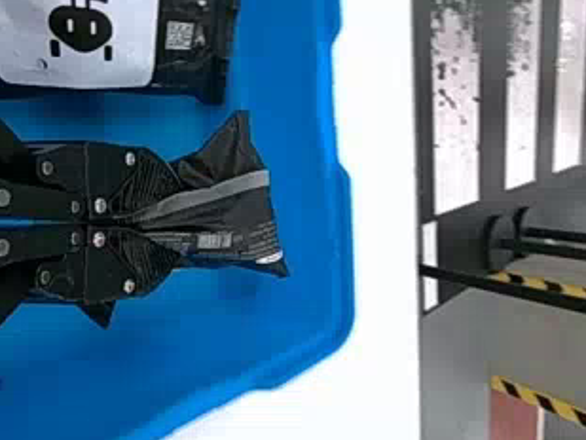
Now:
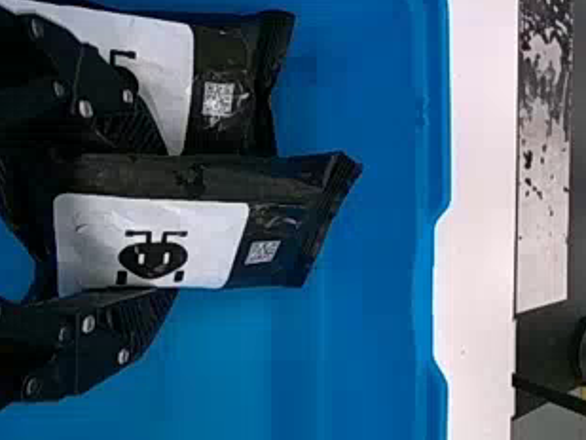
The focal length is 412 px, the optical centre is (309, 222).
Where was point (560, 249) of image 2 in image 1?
[471, 155]
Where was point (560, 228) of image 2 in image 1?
[471, 136]
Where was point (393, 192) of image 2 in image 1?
[296, 22]
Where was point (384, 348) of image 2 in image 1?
[299, 159]
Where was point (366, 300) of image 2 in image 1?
[282, 124]
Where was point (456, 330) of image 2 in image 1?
[365, 173]
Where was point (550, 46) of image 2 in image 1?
out of view
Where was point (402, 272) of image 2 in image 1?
[308, 90]
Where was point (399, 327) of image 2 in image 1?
[309, 137]
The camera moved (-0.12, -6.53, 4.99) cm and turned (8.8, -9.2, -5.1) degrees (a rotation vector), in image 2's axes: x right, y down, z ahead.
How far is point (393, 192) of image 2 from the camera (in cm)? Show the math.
Match in image 1: (296, 22)
Lens distortion: small
With the camera's turn undone = (296, 22) rotated by (-8.8, 9.2, 5.1) degrees = (376, 96)
Disparity in y = 96 - 192 = -96 px
Pixels from centre = 96 - 222 = -126 px
Depth = (focal length × move down - pixels from centre × move ahead) / disparity = (412 × (-6.53) - (-126) × 4.99) / (-96) = (-2690.36 - (-628.74)) / (-96) = -2061.62 / (-96) = 21.5 cm
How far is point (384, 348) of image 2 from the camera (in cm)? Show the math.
Match in image 1: (299, 159)
Lens distortion: small
With the camera's turn undone = (299, 159) rotated by (-8.8, 9.2, 5.1) degrees = (368, 225)
Disparity in y = 225 - 348 = -123 px
Pixels from centre = 225 - 222 = 3 px
Depth = (focal length × move down - pixels from centre × move ahead) / disparity = (412 × (-6.53) - 3 × 4.99) / (-123) = (-2690.36 - 14.97) / (-123) = -2705.33 / (-123) = 22.0 cm
